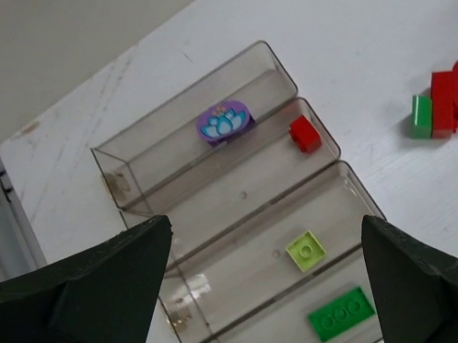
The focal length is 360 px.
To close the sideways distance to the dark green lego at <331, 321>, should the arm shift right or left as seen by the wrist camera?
Right
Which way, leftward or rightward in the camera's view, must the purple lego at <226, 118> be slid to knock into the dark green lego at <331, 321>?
Rightward
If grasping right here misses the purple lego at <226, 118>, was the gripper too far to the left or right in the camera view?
Right
